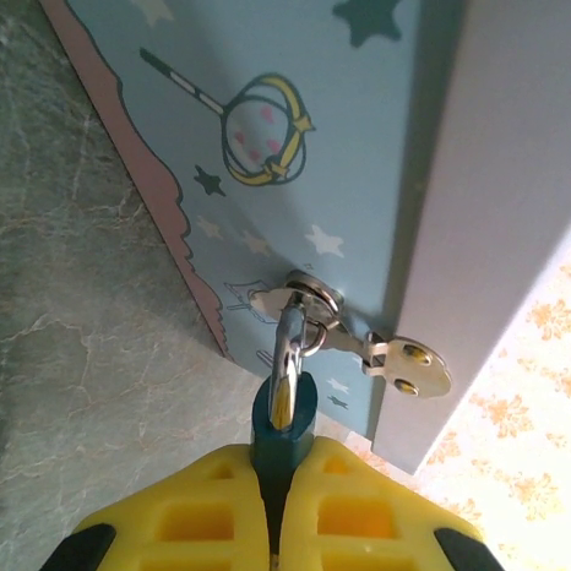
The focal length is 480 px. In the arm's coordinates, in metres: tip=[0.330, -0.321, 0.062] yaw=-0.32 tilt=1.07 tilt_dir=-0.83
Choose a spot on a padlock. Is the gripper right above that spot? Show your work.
Padlock: pixel (283, 423)
Going straight down, the gripper lands at: (92, 359)
Offset right in the image ~ 0.003 m
Offset up in the image ~ 0.019 m, ignoring height (the point only appears below the landing spot because of the viewpoint)
Image right, in the arm's axes = (cos(yaw), sin(yaw)) = (cos(-0.32), sin(-0.32)) = (0.949, -0.315)
Image up, in the arm's axes = (-sin(yaw), cos(yaw)) = (0.315, 0.949)
Move = offset right * image right + offset up * image up = 0.003 * (0.949, -0.315) + 0.019 * (0.315, 0.949) = (0.009, 0.017) m
Target = tip + move = (0.330, -0.321) + (0.009, 0.017) = (0.339, -0.304) m
Distance to move = sqrt(0.009**2 + 0.017**2) = 0.019 m
Lined up (within 0.02 m)? 0.019 < 0.02, so yes
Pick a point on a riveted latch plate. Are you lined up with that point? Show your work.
Riveted latch plate: pixel (409, 365)
Going straight down, the gripper lands at: (92, 359)
Offset right in the image ~ 0.026 m
Offset up in the image ~ 0.017 m
Image right, in the arm's axes = (cos(yaw), sin(yaw)) = (cos(-0.32), sin(-0.32)) = (0.949, -0.315)
Image up, in the arm's axes = (-sin(yaw), cos(yaw)) = (0.315, 0.949)
Move = offset right * image right + offset up * image up = 0.026 * (0.949, -0.315) + 0.017 * (0.315, 0.949) = (0.030, 0.008) m
Target = tip + move = (0.330, -0.321) + (0.030, 0.008) = (0.360, -0.313) m
Distance to move = sqrt(0.030**2 + 0.008**2) = 0.031 m
Lined up (within 0.02 m)? 0.031 >= 0.02, so no
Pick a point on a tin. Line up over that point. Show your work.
Tin: pixel (249, 74)
Going straight down, the gripper lands at: (92, 359)
Offset right in the image ~ 0.021 m
Offset up in the image ~ 0.067 m
Image right, in the arm's axes = (cos(yaw), sin(yaw)) = (cos(-0.32), sin(-0.32)) = (0.949, -0.315)
Image up, in the arm's axes = (-sin(yaw), cos(yaw)) = (0.315, 0.949)
Move = offset right * image right + offset up * image up = 0.021 * (0.949, -0.315) + 0.067 * (0.315, 0.949) = (0.041, 0.057) m
Target = tip + move = (0.330, -0.321) + (0.041, 0.057) = (0.371, -0.264) m
Distance to move = sqrt(0.041**2 + 0.057**2) = 0.070 m
Lined up already (within 0.02 m)? 0.070 >= 0.02, so no
